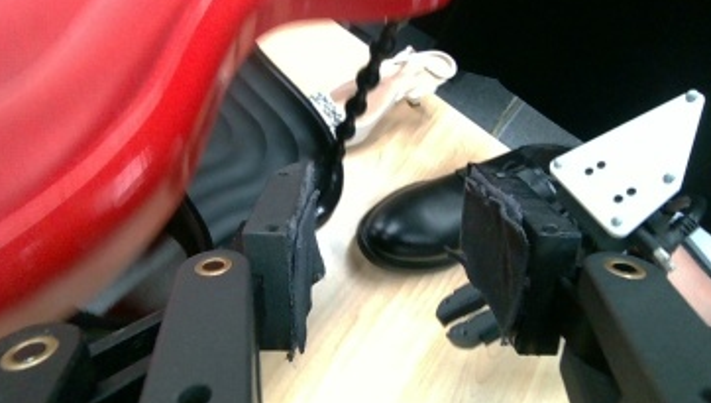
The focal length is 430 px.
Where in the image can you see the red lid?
[79,83]

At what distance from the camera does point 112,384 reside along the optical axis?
63 mm

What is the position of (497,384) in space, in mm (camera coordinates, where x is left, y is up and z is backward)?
(-138, -177, -419)

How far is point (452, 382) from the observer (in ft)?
1.337

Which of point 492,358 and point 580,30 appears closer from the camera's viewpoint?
point 492,358

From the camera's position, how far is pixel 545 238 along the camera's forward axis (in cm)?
7.7

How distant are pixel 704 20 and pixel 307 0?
122.5 centimetres

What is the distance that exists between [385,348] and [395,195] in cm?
15.2

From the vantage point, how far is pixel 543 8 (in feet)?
3.768

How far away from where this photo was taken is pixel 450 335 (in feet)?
0.892

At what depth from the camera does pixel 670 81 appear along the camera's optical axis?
1102 millimetres

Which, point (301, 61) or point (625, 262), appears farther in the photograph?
point (301, 61)

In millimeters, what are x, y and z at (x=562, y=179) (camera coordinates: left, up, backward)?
(-124, 13, -255)

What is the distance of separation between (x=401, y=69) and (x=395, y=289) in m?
0.262

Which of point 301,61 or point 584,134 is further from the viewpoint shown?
point 584,134

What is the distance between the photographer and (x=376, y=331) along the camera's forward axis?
16.16 inches

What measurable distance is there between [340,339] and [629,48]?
1136mm

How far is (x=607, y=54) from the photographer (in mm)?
1136
